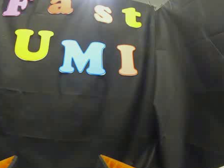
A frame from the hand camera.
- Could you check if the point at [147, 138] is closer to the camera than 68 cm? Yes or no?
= no
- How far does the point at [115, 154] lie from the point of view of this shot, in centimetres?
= 122.4
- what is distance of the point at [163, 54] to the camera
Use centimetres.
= 127.9
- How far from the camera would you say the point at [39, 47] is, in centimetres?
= 116.0
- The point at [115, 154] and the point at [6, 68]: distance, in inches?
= 47.2
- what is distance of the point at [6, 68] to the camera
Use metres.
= 1.028
